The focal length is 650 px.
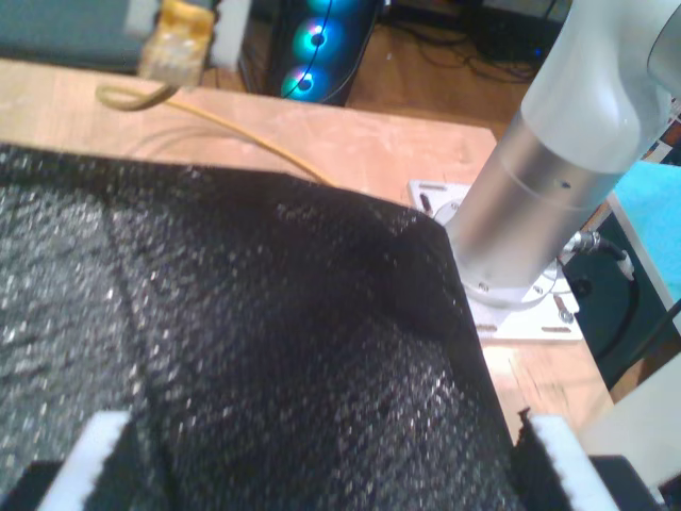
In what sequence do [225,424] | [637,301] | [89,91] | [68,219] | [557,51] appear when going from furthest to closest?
[637,301], [89,91], [557,51], [68,219], [225,424]

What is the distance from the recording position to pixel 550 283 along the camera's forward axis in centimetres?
58.4

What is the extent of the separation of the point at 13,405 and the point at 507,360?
1.192 feet

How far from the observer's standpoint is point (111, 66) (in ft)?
3.666

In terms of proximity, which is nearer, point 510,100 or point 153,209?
point 153,209

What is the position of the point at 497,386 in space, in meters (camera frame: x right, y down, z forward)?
(0.122, 0.099, 0.509)

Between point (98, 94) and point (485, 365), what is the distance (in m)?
0.424

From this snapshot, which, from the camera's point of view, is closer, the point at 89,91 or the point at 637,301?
the point at 89,91

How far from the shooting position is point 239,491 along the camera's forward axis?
32.2 centimetres

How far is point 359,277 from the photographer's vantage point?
43.7 cm

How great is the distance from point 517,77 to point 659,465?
2.294m

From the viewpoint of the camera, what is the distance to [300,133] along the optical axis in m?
0.652

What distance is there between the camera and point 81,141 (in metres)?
0.555

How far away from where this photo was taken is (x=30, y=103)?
22.32 inches

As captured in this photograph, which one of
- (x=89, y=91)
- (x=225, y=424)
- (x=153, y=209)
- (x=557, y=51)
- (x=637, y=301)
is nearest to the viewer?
(x=225, y=424)

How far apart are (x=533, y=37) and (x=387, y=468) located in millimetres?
2718

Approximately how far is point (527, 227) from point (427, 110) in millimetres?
1754

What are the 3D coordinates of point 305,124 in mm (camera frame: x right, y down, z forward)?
(-37, -140, 665)

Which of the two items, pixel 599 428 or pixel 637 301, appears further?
pixel 637 301

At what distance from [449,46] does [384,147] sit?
6.565 ft

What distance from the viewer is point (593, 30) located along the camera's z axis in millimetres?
412

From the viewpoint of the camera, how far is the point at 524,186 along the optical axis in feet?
1.604

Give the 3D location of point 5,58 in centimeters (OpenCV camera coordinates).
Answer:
(-54.5, -32.8, 106.1)
